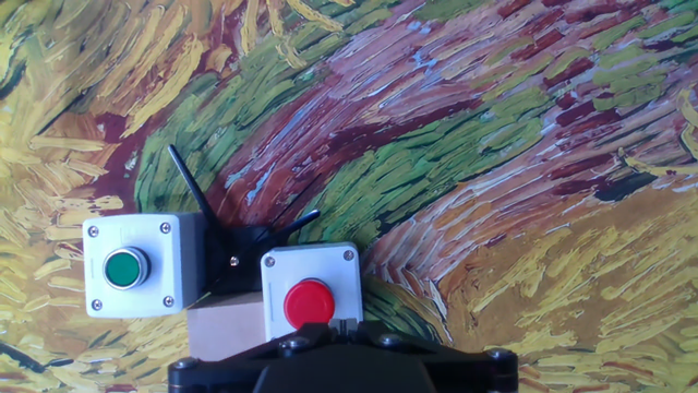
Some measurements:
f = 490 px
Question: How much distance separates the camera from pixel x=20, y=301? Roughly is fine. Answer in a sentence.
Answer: The depth of pixel x=20, y=301 is 43 cm.

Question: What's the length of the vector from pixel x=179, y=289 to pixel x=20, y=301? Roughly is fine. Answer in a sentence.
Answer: Taking depth into account, pixel x=179, y=289 and pixel x=20, y=301 are 18 cm apart.

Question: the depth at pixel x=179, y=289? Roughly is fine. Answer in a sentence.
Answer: The depth of pixel x=179, y=289 is 36 cm.

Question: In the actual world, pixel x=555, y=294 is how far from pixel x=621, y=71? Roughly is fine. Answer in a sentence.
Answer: Going straight from pixel x=555, y=294 to pixel x=621, y=71 covers 20 cm.

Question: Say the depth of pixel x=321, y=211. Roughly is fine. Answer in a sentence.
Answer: Pixel x=321, y=211 sits 42 cm from the camera.

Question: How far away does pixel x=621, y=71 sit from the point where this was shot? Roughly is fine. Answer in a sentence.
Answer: Pixel x=621, y=71 sits 42 cm from the camera.

